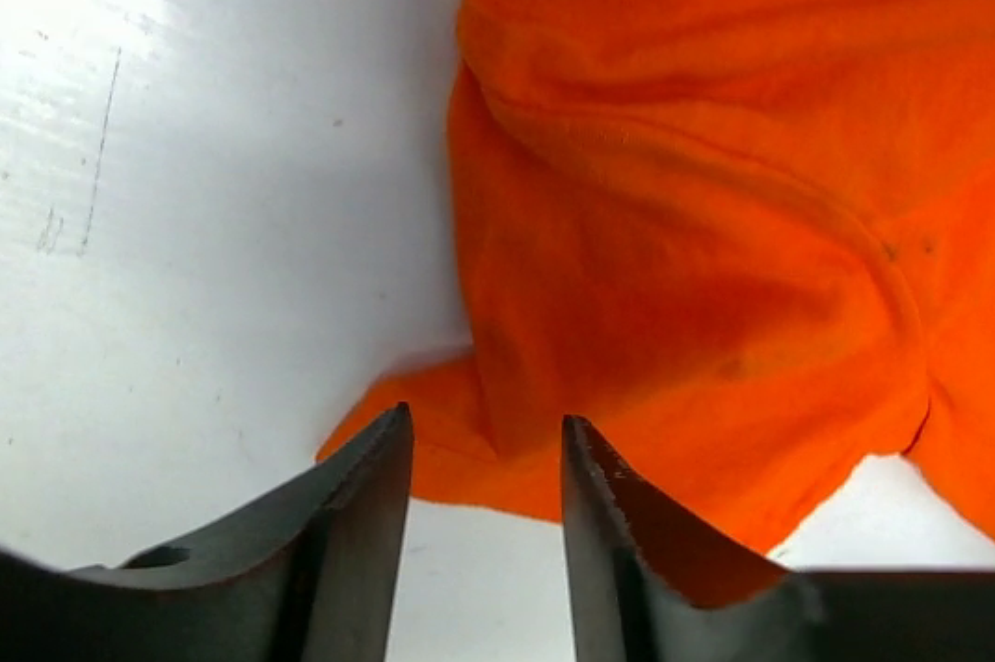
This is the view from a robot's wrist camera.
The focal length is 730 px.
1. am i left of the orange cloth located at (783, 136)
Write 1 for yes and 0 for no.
1
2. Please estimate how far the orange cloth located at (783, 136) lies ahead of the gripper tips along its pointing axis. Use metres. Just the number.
0.039
